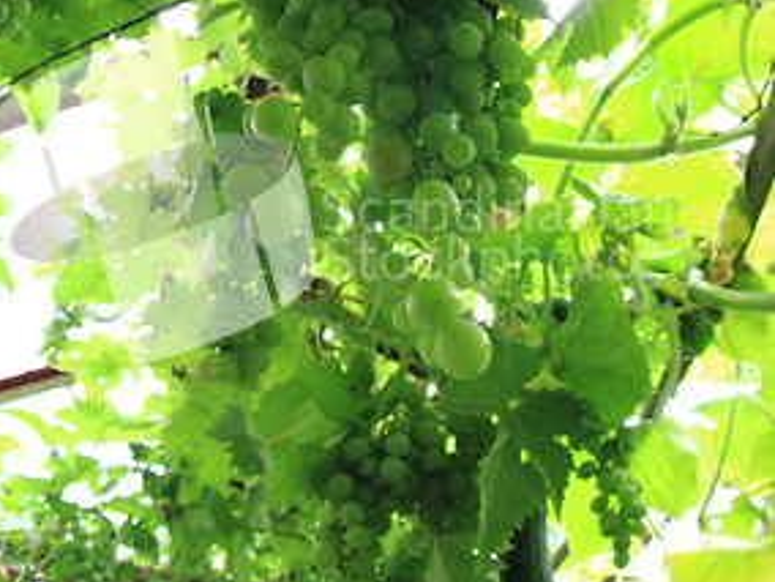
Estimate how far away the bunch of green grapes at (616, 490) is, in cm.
69.9
